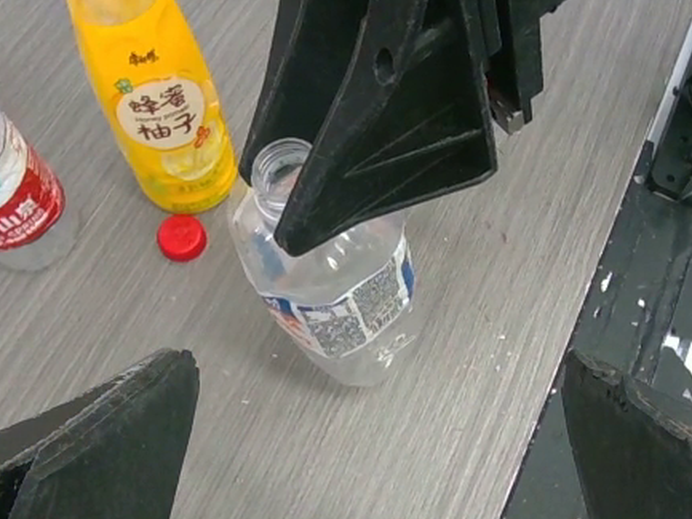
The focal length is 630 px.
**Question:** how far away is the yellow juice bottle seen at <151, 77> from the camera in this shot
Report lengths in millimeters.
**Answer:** 323mm.

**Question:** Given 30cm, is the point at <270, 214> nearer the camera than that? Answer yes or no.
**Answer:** Yes.

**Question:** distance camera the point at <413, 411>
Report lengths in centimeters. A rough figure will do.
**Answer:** 40cm.

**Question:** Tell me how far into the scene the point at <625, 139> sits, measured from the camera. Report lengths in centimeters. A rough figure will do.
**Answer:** 48cm.

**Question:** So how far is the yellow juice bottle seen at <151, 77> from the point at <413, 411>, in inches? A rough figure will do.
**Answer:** 10in.

